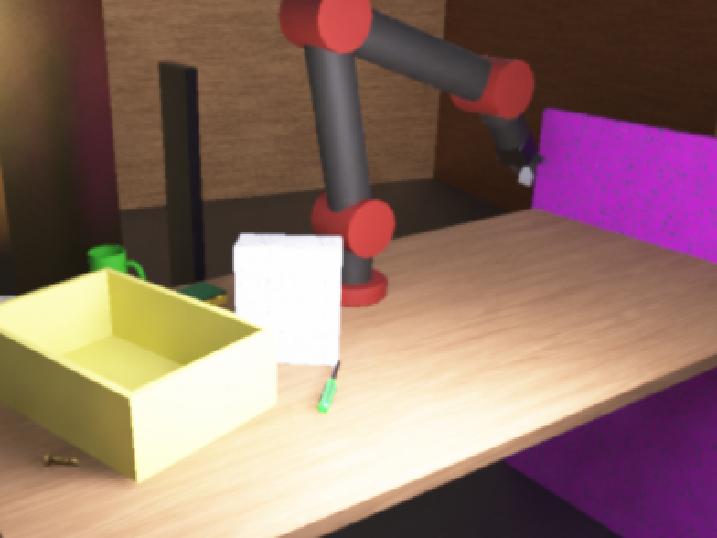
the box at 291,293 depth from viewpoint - 126cm
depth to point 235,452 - 105cm
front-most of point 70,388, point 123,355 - Point 70,388
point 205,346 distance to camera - 122cm
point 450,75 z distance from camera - 151cm
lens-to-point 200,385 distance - 103cm
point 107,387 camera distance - 96cm
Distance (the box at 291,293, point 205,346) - 16cm
